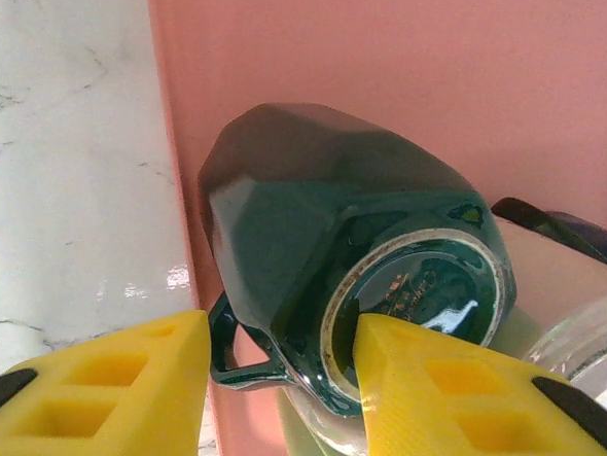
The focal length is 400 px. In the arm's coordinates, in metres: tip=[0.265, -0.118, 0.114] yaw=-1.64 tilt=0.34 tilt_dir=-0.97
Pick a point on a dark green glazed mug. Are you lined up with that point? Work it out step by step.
Dark green glazed mug: pixel (335, 221)
Spot straight below the gripper: (284, 332)
Error right in the image ≈ 0.010 m
Error up in the image ≈ 0.030 m
Image right, in the arm's axes = (cos(yaw), sin(yaw)) = (cos(-1.64), sin(-1.64)) = (-0.069, -0.998)
Image up, in the arm's axes = (-sin(yaw), cos(yaw)) = (0.998, -0.069)
Move = error right × image right + error up × image up = 0.010 × (-0.069, -0.998) + 0.030 × (0.998, -0.069) = (0.029, -0.012) m
Target = tip + move = (0.265, -0.118) + (0.029, -0.012) = (0.294, -0.130) m
Length of the move = √(0.029² + (-0.012)²) = 0.031 m
Lined up (within 0.02 m)? 0.031 ≥ 0.02, so no
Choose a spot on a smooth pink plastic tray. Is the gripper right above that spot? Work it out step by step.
Smooth pink plastic tray: pixel (481, 60)
Spot straight below the gripper: (284, 332)
Error right in the image ≈ 0.127 m
Error up in the image ≈ 0.067 m
Image right, in the arm's axes = (cos(yaw), sin(yaw)) = (cos(-1.64), sin(-1.64)) = (-0.069, -0.998)
Image up, in the arm's axes = (-sin(yaw), cos(yaw)) = (0.998, -0.069)
Move = error right × image right + error up × image up = 0.127 × (-0.069, -0.998) + 0.067 × (0.998, -0.069) = (0.058, -0.131) m
Target = tip + move = (0.265, -0.118) + (0.058, -0.131) = (0.323, -0.249) m
Length of the move = √(0.058² + (-0.131)²) = 0.143 m
Lined up (within 0.02 m)? 0.143 ≥ 0.02, so no
